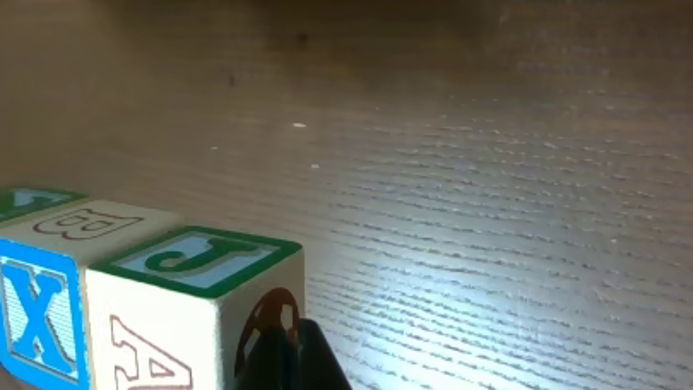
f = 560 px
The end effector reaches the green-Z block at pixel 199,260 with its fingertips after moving 1.4 cm to the left, 1.4 cm up and 1.2 cm forward.
